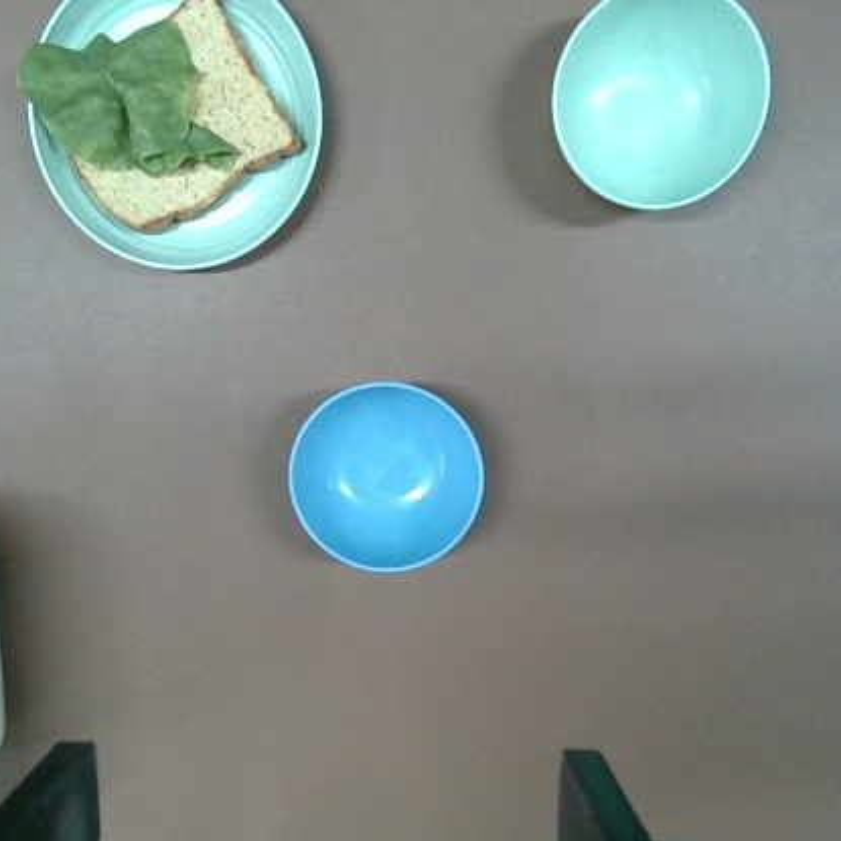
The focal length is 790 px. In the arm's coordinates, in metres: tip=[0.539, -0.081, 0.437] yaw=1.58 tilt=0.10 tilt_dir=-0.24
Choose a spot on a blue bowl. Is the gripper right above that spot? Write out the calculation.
Blue bowl: pixel (384, 471)
Where the gripper would land: (380, 469)
Error right in the image ~ 0.003 m
Error up in the image ~ -0.002 m
Image right, in the arm's axes = (cos(yaw), sin(yaw)) = (cos(1.58), sin(1.58)) = (-0.009, 1.000)
Image up, in the arm's axes = (-sin(yaw), cos(yaw)) = (-1.000, -0.009)
Move = error right * image right + error up * image up = 0.003 * (-0.009, 1.000) + (-0.002) * (-1.000, -0.009) = (0.002, 0.003) m
Goal = tip + move = (0.539, -0.081) + (0.002, 0.003) = (0.541, -0.078) m
Distance to move = sqrt(0.002**2 + 0.003**2) = 0.004 m
Lined up (within 0.02 m)? 0.004 < 0.02, so yes
